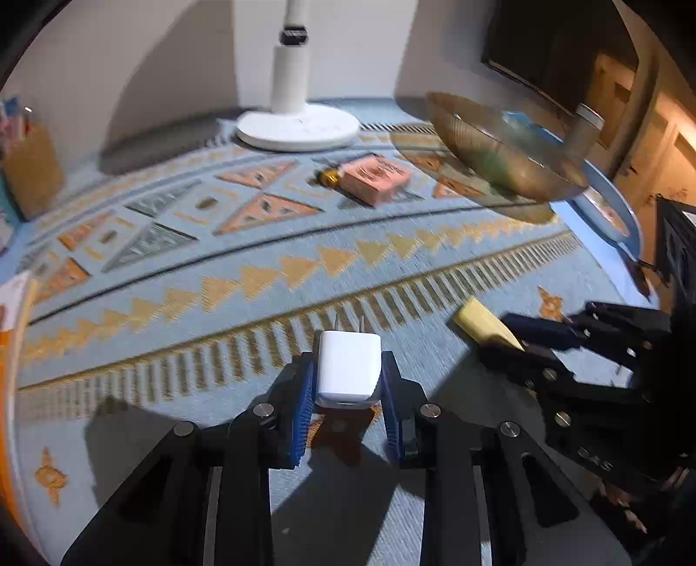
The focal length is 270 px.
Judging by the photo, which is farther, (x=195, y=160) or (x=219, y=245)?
(x=195, y=160)

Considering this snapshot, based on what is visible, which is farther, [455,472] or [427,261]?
[427,261]

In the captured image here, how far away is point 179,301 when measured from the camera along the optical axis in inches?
5.54

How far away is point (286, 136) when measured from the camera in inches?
9.83

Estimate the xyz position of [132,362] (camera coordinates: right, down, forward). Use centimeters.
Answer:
(-12.1, 4.1, 11.3)

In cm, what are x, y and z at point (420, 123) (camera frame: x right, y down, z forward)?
(13.1, -29.1, 38.8)

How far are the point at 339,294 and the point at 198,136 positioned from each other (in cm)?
30.4

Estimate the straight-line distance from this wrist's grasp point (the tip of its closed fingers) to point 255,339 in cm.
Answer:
4.8

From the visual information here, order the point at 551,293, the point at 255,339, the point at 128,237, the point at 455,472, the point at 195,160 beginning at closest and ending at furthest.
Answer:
the point at 455,472, the point at 255,339, the point at 128,237, the point at 551,293, the point at 195,160

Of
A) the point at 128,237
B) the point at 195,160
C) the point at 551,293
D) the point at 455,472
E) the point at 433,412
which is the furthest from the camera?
the point at 195,160

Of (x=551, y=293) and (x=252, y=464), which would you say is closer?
(x=252, y=464)

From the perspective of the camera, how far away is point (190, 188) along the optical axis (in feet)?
0.678

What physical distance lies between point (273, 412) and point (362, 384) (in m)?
0.038

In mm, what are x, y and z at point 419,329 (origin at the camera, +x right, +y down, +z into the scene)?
(44, 23, 153)

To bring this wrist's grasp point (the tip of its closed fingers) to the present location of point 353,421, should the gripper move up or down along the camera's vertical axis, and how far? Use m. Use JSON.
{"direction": "down", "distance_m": 0.028}

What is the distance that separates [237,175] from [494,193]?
295 mm

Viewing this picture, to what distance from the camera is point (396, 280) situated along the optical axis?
17.2cm

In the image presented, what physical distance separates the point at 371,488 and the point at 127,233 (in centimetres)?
25.1

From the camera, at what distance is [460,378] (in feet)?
0.448

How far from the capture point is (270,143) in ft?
0.810

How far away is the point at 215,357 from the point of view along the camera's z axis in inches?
4.95

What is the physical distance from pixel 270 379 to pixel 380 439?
0.061 m

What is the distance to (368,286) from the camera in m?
0.166

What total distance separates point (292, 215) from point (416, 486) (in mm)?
195

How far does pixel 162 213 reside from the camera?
0.602ft

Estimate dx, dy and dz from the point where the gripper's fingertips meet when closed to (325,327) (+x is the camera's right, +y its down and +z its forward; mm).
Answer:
(-11, -14, 15)

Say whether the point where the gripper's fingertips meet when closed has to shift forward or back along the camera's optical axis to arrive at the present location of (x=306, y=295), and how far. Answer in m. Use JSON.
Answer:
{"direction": "forward", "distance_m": 0.026}
